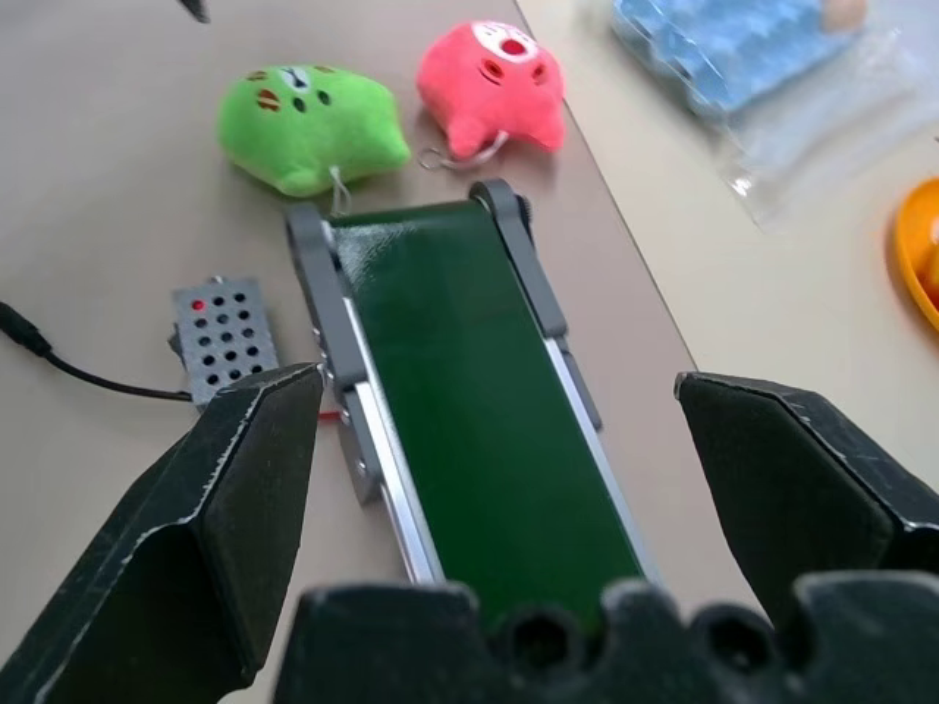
(1) Tell me how wide the green toy is.
Solution: 3.8 inches
(2) What depth does the camera see the small grey box at?
Solution: 10.5 inches
